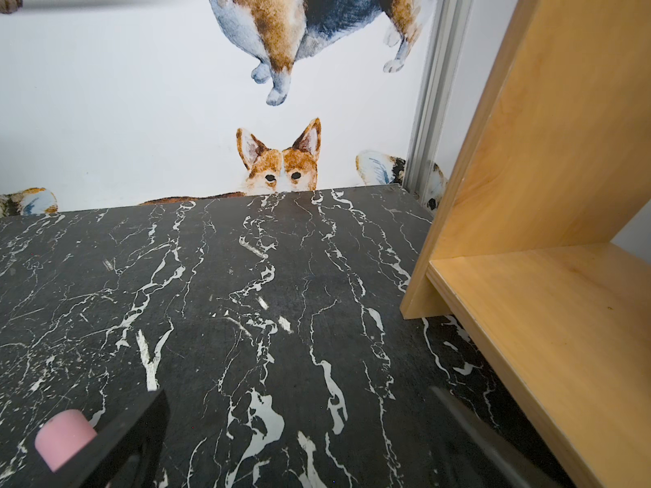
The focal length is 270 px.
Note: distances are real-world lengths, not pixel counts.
est. distance the point at [27, 137] to the point at [439, 35]: 642 mm
est. distance the point at [543, 207] to the point at [208, 412]: 268 mm
est. distance the point at [155, 119] to the point at [420, 108]: 435 mm
range to the point at [439, 35]: 428 mm
camera distance difference the point at [27, 137] vs the point at [543, 207]: 176 mm
